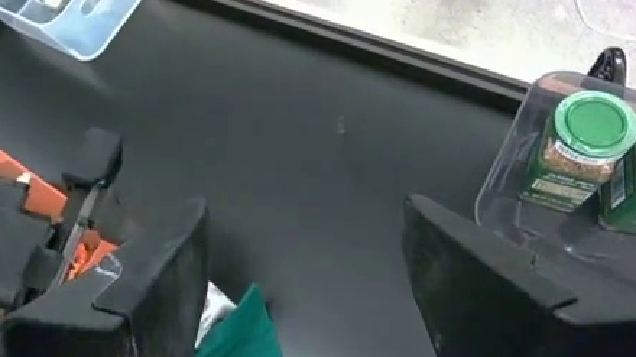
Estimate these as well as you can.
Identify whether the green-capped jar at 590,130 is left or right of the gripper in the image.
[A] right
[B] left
[A] right
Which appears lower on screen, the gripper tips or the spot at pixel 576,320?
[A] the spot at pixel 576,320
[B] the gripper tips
[A] the spot at pixel 576,320
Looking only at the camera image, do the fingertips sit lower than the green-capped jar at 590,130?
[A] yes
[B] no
[A] yes
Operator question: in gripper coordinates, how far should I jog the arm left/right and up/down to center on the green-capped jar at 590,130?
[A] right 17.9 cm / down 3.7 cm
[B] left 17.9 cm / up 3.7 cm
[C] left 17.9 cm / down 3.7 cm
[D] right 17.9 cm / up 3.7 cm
[A] right 17.9 cm / down 3.7 cm
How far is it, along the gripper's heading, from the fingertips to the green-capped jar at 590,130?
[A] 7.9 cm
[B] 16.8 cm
[B] 16.8 cm
